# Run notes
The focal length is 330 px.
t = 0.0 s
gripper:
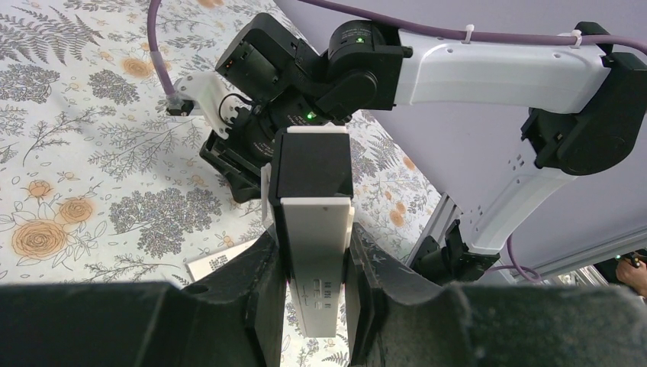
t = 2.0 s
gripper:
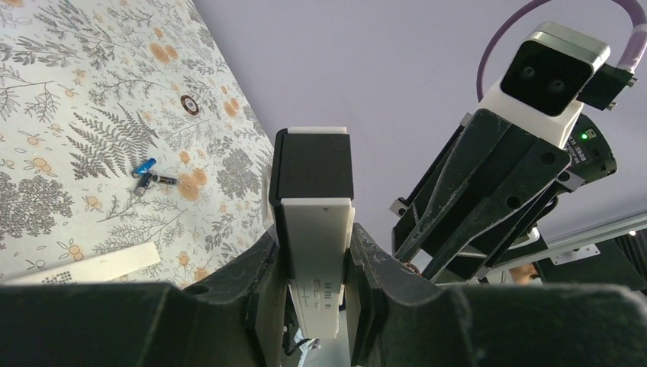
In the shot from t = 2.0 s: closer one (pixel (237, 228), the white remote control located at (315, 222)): the white remote control located at (315, 222)
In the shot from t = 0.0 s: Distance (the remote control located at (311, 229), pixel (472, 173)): 82.2 cm
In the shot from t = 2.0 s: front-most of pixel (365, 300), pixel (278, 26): pixel (365, 300)
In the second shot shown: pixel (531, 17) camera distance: 67.1 cm
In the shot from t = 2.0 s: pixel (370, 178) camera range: 85.6 cm
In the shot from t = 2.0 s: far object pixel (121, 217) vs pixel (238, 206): pixel (238, 206)
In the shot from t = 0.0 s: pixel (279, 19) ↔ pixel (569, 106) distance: 73.7 cm
